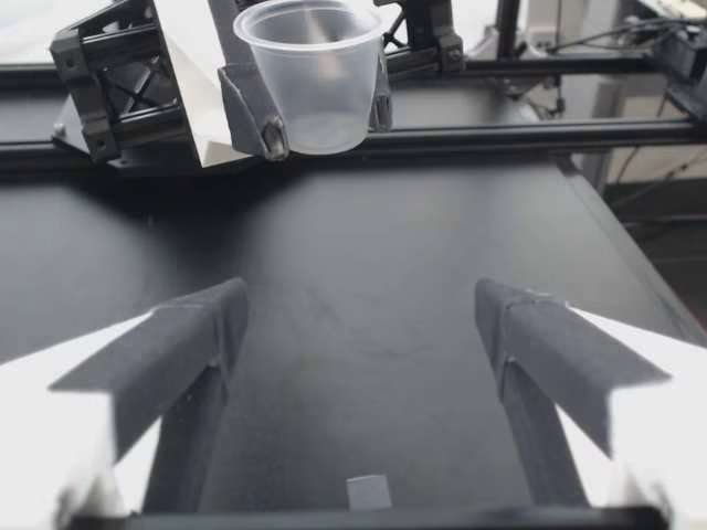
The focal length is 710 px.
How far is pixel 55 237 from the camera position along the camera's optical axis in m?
0.47

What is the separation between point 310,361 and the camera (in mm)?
384

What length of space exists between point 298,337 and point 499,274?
137mm

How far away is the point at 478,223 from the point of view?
49.8 cm

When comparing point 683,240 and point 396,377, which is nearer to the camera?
point 396,377

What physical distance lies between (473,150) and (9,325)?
0.37m

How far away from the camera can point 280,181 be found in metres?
0.54

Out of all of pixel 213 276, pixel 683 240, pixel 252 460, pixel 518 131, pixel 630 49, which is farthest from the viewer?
pixel 683 240

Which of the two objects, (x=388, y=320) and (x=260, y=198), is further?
(x=260, y=198)

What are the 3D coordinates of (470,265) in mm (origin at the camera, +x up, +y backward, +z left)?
(-3, -457, -61)

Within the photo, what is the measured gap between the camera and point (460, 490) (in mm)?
320

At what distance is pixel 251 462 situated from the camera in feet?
1.08

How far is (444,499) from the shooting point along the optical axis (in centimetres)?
31.6

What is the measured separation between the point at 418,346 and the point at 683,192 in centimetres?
128.9

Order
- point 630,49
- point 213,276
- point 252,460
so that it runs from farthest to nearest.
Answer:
1. point 630,49
2. point 213,276
3. point 252,460

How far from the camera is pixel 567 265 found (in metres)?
0.46

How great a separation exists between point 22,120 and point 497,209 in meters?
0.41

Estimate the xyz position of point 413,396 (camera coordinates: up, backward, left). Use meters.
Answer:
(-0.070, -0.364, -0.020)

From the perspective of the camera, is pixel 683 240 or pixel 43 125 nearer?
pixel 43 125

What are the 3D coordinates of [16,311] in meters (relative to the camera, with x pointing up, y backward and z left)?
(-0.030, -0.413, 0.211)

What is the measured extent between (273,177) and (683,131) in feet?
1.21

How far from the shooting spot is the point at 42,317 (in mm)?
409

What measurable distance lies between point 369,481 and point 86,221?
292 mm
